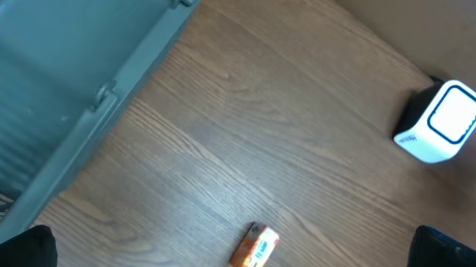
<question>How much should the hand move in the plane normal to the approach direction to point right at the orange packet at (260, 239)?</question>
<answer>Go 4.7 cm to the right and 27.7 cm down.</answer>
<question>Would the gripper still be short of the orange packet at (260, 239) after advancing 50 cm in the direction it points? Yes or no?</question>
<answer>No</answer>
